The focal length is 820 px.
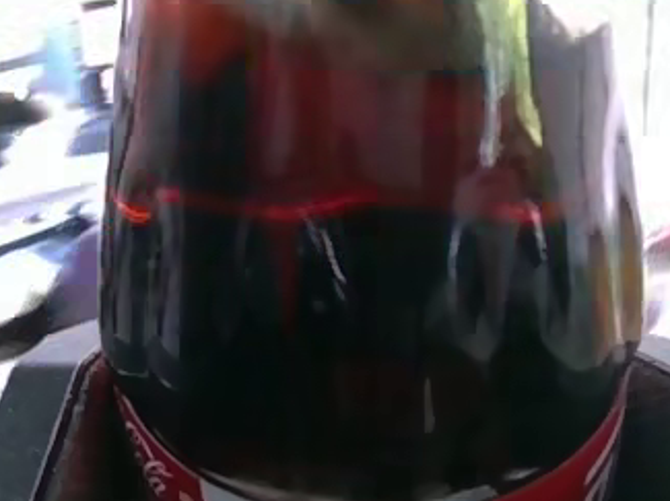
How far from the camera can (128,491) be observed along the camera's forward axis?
7.3cm

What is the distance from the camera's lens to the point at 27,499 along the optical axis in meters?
0.059

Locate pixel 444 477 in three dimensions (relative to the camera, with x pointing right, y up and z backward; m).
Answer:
(0.008, -0.017, -0.060)

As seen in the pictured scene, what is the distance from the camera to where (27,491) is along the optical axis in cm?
6.0

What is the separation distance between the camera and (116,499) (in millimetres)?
72

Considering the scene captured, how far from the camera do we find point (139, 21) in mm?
66

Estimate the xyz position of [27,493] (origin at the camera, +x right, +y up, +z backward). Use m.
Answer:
(-0.024, -0.019, -0.059)

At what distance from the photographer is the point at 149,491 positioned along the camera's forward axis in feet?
0.228

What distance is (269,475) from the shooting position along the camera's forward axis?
0.204ft

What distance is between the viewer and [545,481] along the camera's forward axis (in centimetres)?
6.5

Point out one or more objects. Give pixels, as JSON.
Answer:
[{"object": "cola bottle", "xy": [370, 425]}]
